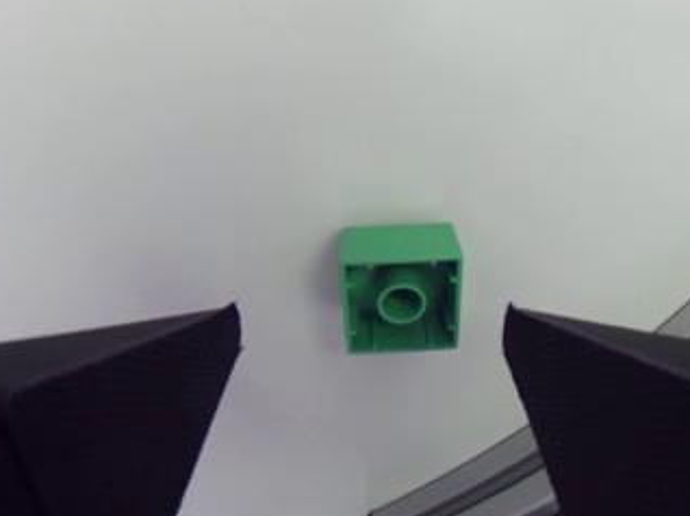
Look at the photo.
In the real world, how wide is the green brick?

The green brick is roughly 3 cm across.

